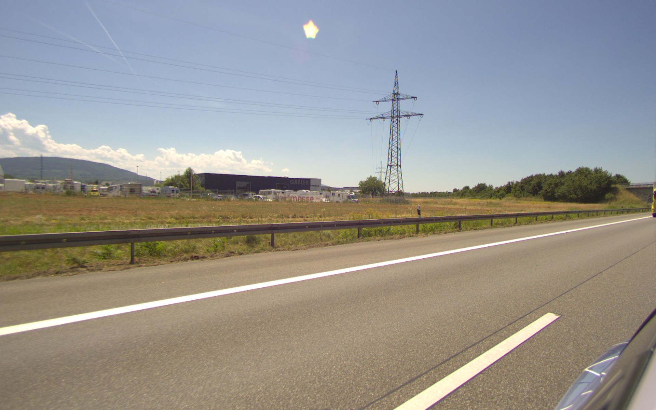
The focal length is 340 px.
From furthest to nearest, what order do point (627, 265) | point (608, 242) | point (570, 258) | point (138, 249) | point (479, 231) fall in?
1. point (479, 231)
2. point (608, 242)
3. point (138, 249)
4. point (570, 258)
5. point (627, 265)

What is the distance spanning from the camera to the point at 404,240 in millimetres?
12614

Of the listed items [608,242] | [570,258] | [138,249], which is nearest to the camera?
[570,258]

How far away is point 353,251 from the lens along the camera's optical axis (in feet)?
32.6

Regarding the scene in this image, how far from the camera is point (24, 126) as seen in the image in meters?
2.42

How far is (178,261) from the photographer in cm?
823

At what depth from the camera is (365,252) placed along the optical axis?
9.79m

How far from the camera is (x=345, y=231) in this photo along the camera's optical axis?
15.1 meters

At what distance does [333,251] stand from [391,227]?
320 inches

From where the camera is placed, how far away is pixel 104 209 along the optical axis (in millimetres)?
16541

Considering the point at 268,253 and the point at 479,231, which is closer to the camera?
the point at 268,253

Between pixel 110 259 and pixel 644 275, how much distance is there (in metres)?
12.6

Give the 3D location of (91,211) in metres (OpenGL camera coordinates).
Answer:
(-10.82, -0.47, -15.77)

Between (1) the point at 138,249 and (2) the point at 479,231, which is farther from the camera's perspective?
(2) the point at 479,231

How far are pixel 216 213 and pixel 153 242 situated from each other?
338 inches

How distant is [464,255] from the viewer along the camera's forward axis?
9360 millimetres

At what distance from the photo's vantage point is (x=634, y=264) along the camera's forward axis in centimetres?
786

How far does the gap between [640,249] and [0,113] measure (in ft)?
47.6

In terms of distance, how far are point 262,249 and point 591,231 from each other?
627 inches

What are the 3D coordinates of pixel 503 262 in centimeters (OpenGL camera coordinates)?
(433, -142, -816)

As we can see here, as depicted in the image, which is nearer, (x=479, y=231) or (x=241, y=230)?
(x=241, y=230)

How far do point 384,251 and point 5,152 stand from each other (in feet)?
29.2

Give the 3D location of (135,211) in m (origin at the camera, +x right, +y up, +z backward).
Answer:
(-9.41, -0.49, -16.95)
